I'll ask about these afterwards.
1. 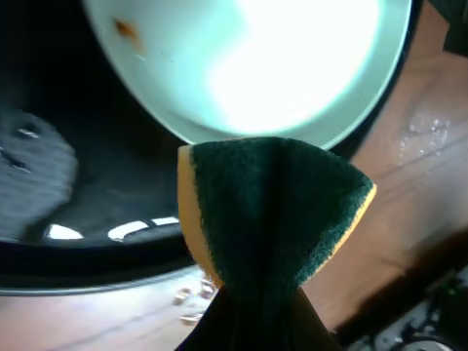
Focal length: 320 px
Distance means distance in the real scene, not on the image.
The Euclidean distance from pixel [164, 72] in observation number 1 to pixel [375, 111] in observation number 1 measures 156 millimetres.
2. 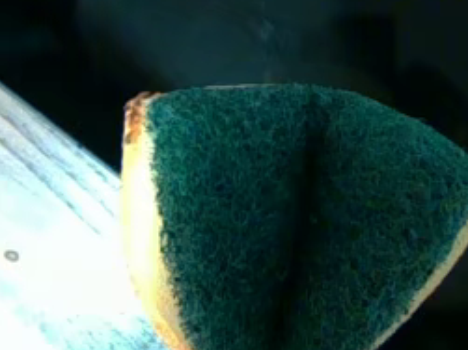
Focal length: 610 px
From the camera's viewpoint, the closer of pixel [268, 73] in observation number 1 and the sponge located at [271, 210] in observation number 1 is the sponge located at [271, 210] in observation number 1.
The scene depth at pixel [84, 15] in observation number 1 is 147 millimetres.
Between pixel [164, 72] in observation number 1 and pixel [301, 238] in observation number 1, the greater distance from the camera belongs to pixel [164, 72] in observation number 1.
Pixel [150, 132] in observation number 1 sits 174 millimetres from the camera.
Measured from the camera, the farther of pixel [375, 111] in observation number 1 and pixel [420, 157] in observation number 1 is pixel [420, 157] in observation number 1.
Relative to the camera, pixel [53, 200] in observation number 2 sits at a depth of 205 millimetres.
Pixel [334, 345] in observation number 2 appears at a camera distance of 76 millimetres.
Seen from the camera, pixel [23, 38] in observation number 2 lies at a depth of 175 millimetres.
